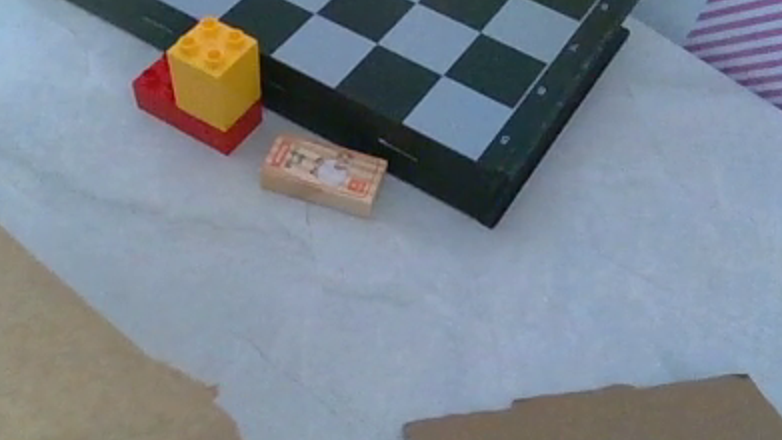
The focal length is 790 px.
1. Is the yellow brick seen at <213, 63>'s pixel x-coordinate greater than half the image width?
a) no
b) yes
a) no
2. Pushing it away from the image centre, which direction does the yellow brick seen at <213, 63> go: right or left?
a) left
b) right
a) left
